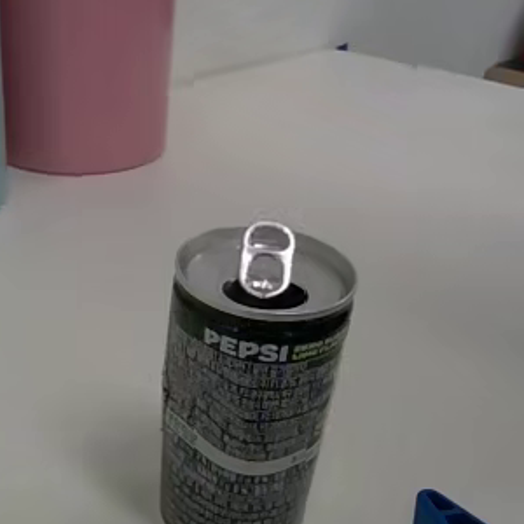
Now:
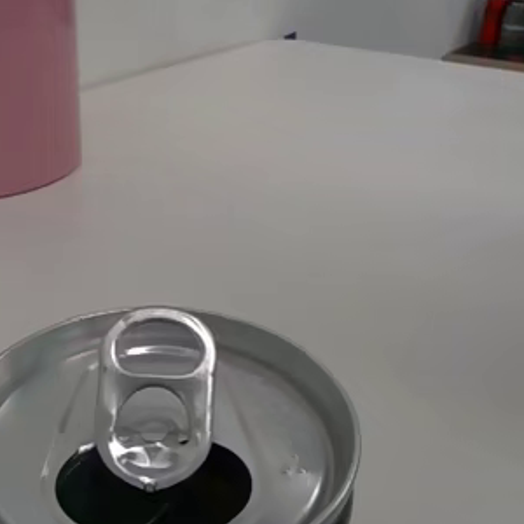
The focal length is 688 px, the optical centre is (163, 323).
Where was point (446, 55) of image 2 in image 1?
[489, 69]
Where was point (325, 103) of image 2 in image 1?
[370, 112]
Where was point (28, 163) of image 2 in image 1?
[129, 147]
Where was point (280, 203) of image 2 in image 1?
[327, 192]
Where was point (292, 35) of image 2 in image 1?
[344, 47]
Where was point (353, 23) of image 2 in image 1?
[402, 37]
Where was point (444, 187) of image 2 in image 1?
[462, 188]
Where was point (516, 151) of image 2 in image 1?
out of view
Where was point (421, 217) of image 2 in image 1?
[440, 210]
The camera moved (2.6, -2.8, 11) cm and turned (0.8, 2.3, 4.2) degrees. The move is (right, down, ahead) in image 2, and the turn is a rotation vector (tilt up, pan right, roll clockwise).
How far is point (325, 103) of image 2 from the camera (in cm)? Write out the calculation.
Same point in image 1: (370, 112)
Lens distortion: small
With the camera's turn undone = (370, 112) rotated by (-0.8, -2.3, -4.2) degrees = (324, 111)
Shift in y = 111 - 103 = 8 px, too small to triangulate
Depth ≈ 60.9 cm
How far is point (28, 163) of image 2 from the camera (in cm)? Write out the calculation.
Same point in image 1: (129, 147)
Lens distortion: small
With the camera's turn undone = (129, 147) rotated by (-0.8, -2.3, -4.2) degrees = (89, 161)
Shift in x = 89 - 28 = 61 px
Pixels from centre = 89 - 163 = -74 px
Depth = (focal length · move right - pixels from centre · move ahead) / shift = (688 · 2.6 - (-74) · 11) / 61 = (1788.8 - (-814)) / 61 = 2602.8 / 61 = 42.7 cm
